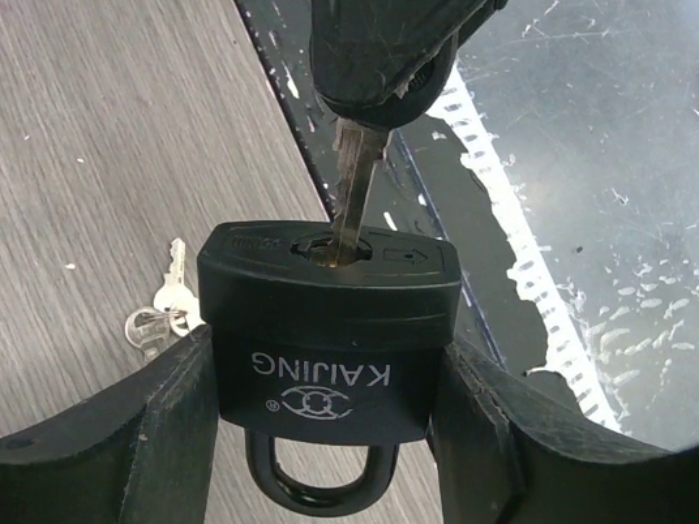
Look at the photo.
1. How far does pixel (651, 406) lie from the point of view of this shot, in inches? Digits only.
15
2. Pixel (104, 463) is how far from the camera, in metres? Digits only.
0.07
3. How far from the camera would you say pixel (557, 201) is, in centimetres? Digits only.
38
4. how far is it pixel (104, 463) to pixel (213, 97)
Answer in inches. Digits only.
10
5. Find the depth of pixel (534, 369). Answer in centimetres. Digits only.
34
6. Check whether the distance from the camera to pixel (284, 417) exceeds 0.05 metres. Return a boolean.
True
